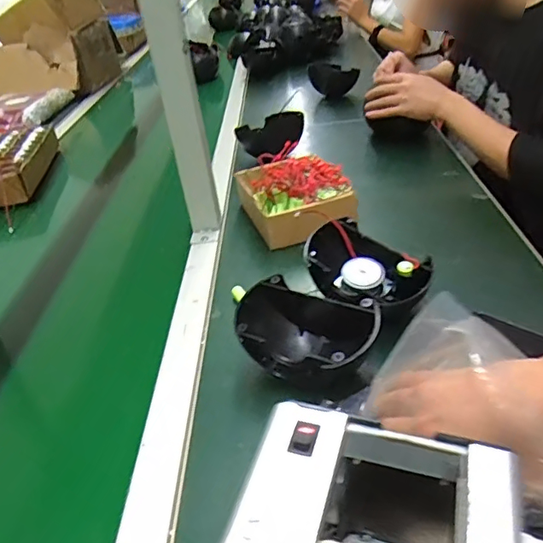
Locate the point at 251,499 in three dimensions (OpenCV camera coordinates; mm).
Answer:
(-9, 106, 236)

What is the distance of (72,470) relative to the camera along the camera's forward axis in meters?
1.04

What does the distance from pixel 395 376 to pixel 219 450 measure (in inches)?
6.67

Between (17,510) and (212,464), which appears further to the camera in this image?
(17,510)

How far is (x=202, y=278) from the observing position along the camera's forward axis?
2.177ft

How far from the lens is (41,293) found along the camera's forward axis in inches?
40.64

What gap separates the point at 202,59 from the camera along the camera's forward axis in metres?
1.62

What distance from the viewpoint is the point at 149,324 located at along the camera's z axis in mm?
1143

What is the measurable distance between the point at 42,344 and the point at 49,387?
3.55 inches

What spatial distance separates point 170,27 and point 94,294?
63.2 centimetres

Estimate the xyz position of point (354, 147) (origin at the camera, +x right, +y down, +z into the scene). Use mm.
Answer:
(163, -243, 992)

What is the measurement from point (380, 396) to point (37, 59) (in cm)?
161.0

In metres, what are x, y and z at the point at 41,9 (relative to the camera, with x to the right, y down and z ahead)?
(-0.671, -0.763, 1.479)

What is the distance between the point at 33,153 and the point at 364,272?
771 millimetres

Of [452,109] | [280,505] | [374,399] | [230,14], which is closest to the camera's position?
[280,505]

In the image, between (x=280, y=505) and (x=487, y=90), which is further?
(x=487, y=90)

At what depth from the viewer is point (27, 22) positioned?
1.50 meters

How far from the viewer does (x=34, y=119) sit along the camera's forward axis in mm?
1381

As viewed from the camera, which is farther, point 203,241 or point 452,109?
point 452,109

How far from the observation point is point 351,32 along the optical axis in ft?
6.90

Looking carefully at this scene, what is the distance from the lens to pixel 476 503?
227 mm

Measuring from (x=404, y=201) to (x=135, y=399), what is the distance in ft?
2.44

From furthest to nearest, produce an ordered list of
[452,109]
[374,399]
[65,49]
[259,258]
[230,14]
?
[230,14] > [65,49] > [452,109] > [259,258] > [374,399]
